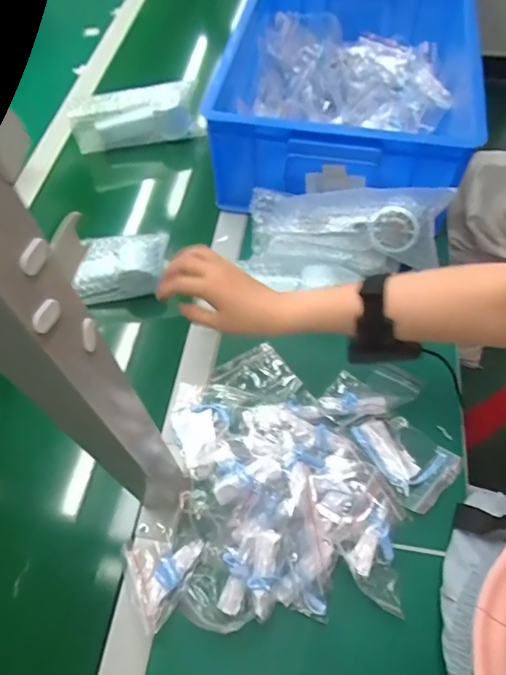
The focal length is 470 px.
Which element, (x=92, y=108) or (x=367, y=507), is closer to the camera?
(x=367, y=507)

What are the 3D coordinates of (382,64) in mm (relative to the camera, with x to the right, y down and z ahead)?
(214, -451, 779)

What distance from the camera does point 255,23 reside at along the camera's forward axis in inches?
28.59

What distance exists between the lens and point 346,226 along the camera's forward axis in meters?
0.559

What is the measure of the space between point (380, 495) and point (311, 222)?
1.035 ft

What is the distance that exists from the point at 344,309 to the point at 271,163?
11.48 inches

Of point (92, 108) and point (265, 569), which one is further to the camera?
point (92, 108)

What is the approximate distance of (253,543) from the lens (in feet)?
1.505

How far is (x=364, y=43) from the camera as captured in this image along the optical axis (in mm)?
786

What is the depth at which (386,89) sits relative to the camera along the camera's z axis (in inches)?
30.69

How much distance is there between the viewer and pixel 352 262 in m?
0.583

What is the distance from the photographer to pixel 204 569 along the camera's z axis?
478mm

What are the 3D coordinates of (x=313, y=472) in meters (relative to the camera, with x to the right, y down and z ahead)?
(0.062, 0.139, 0.492)

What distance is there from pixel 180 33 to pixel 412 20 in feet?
2.890

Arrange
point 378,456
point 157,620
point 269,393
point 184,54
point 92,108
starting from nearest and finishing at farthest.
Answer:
point 157,620 → point 378,456 → point 269,393 → point 92,108 → point 184,54

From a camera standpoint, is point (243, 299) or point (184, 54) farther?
point (184, 54)

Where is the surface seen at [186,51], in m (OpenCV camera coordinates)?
(-0.207, -0.893, 1.467)

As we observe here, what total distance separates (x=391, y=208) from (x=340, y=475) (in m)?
0.303

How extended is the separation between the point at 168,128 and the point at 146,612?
0.702 metres

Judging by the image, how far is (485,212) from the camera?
1.147m

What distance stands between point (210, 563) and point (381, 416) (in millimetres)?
243

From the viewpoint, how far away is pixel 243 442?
1.734 ft

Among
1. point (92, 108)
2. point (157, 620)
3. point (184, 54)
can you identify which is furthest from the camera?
point (184, 54)
